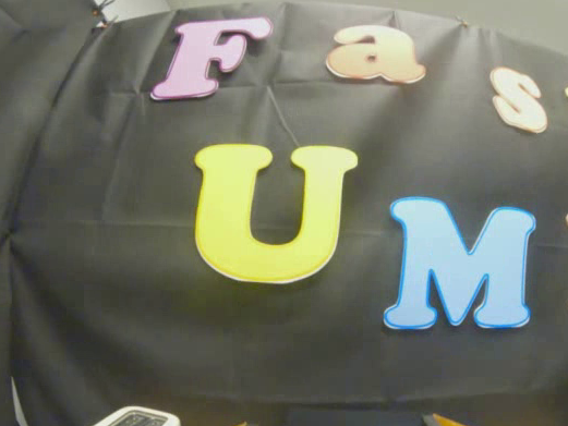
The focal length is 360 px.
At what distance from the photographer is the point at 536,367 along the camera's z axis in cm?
56.3

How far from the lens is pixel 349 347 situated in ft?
2.083

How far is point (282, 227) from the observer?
737 mm

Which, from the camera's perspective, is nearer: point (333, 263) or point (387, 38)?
point (333, 263)

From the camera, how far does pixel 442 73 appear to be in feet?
2.647

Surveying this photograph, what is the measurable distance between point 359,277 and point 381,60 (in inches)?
25.56

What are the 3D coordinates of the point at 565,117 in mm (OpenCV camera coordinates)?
(807, -380, 759)

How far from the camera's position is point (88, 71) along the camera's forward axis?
868 millimetres

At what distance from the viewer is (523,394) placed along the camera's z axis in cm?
54.7

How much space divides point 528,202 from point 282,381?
74.1 cm

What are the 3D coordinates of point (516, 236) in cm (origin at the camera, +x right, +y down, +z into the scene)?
(52.3, 4.2, 66.5)

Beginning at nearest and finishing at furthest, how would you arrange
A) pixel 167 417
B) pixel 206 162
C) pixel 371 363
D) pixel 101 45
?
pixel 167 417
pixel 371 363
pixel 206 162
pixel 101 45

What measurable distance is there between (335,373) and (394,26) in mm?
1061

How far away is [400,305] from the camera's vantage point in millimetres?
646

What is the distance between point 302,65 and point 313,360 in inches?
31.28

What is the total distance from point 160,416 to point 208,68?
93.0 centimetres

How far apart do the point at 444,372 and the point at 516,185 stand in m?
0.531

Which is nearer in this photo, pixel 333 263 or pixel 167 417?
pixel 167 417

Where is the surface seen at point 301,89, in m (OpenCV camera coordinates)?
(0.034, -0.348, 0.816)

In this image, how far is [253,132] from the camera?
79.3 cm

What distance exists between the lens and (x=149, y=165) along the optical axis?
77.4 cm

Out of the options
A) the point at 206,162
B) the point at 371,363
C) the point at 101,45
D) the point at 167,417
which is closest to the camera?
the point at 167,417

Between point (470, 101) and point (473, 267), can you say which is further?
point (470, 101)
